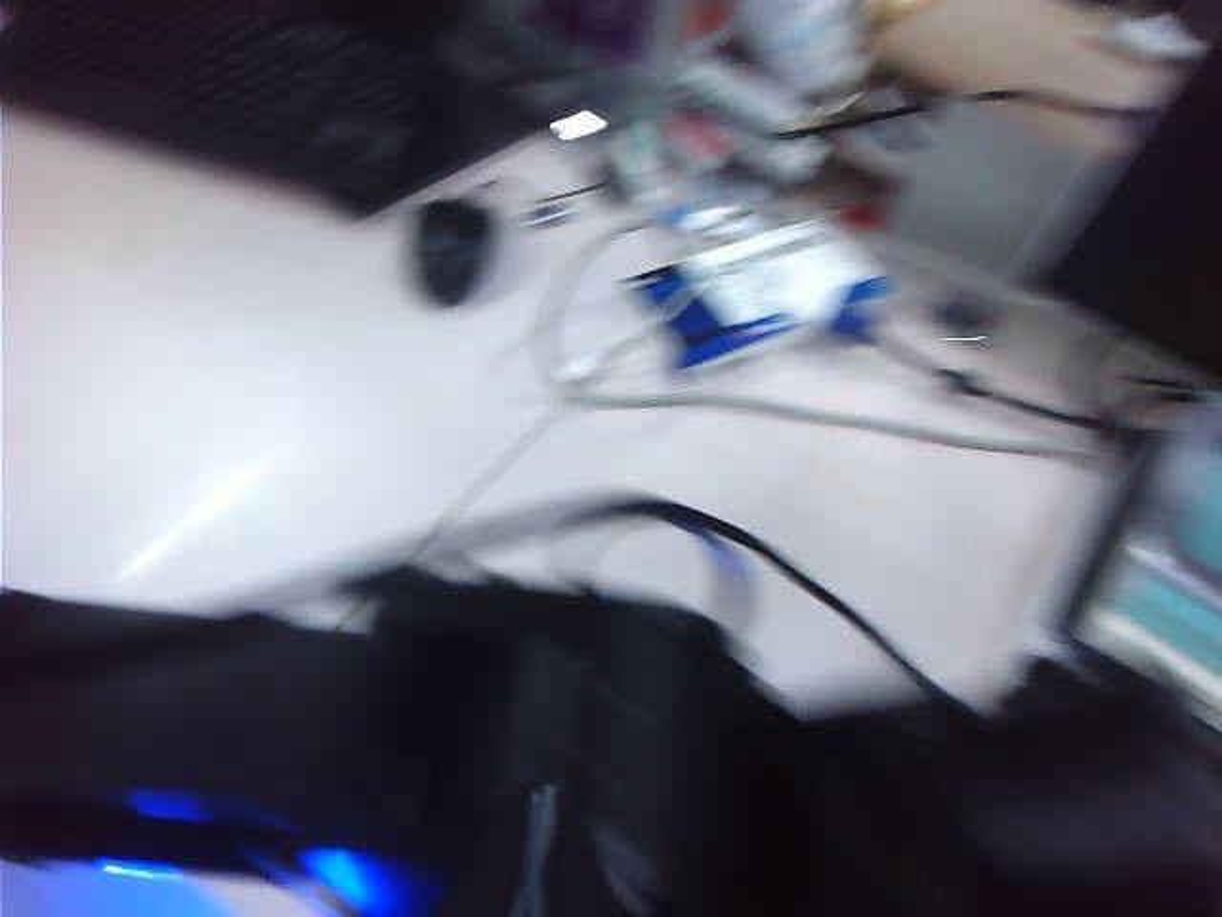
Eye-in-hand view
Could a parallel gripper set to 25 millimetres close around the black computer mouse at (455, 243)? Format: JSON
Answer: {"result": false}
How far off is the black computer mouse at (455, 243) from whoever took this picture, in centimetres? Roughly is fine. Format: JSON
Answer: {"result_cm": 63}
